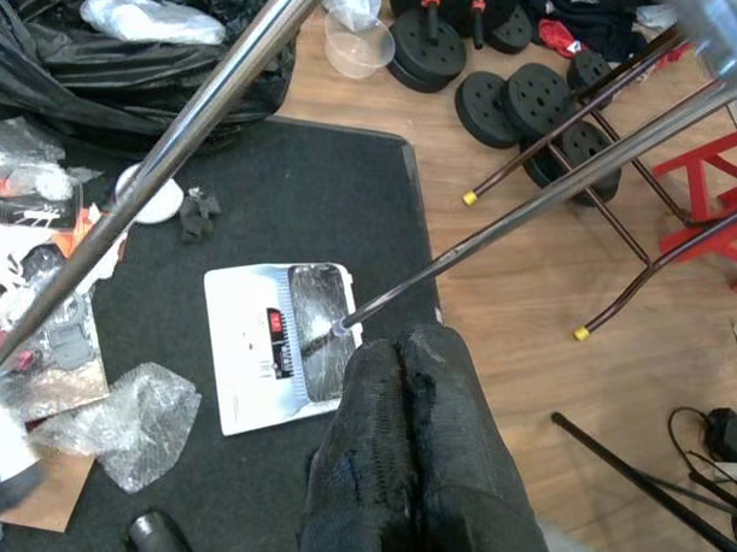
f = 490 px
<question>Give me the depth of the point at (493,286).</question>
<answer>I'd estimate 108.1 centimeters.</answer>
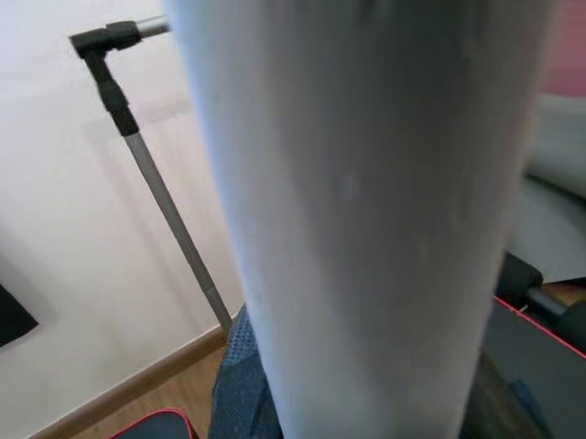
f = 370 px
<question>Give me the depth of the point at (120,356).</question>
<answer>I'd estimate 81.6 centimeters.</answer>
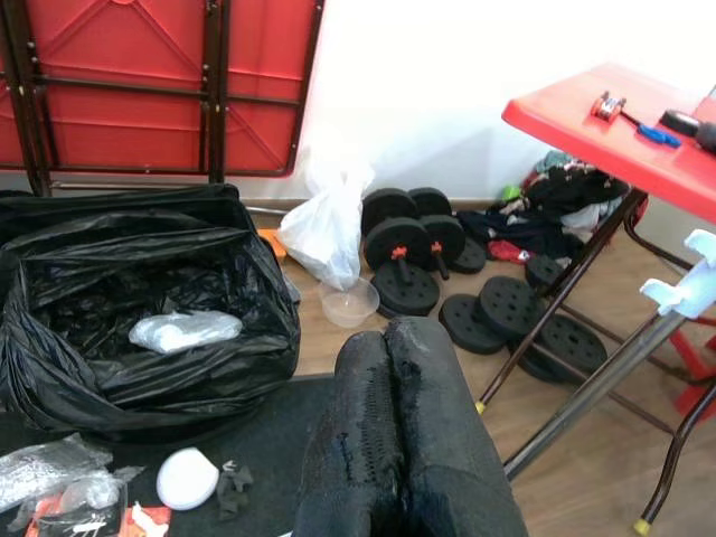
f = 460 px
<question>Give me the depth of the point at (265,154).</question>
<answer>I'd estimate 124.7 centimeters.</answer>
